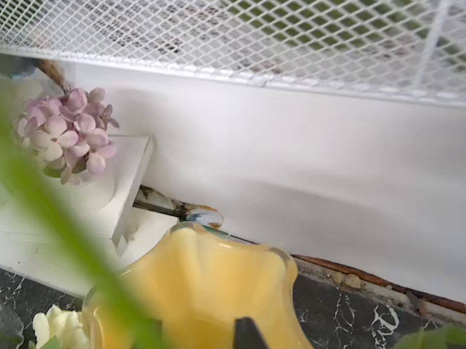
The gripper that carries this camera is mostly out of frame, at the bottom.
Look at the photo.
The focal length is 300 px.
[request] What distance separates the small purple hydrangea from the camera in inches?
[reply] 10.3
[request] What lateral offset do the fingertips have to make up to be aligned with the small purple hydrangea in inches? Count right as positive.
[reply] -4.7
